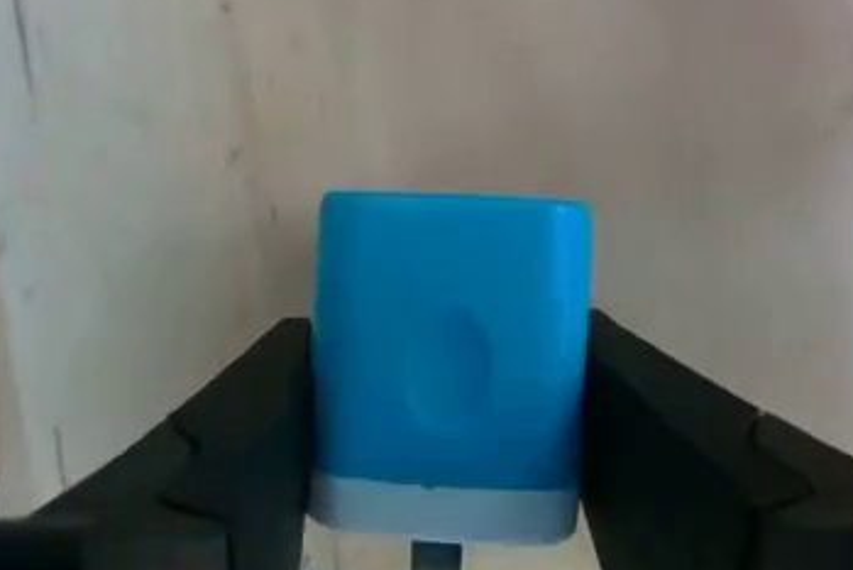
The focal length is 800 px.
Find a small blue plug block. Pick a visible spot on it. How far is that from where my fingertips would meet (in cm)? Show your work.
Where the fingertips would meet: at (455, 358), depth ≈ 10.9 cm
Small blue plug block: at (455, 275), depth ≈ 8.9 cm
Ahead = object depth - fingertip depth = 8.9 - 10.9 = -2.0 cm
Right of the fingertips ≈ -0.2 cm
Down from the fingertips ≈ -1.3 cm
Distance = √(ahead² + right² + down²) = √((-2.0)² + (-0.2)² + (-1.3)²) = 2.4 cm
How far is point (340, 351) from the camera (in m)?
0.090
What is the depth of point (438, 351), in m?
0.089
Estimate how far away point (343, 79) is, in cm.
12.4
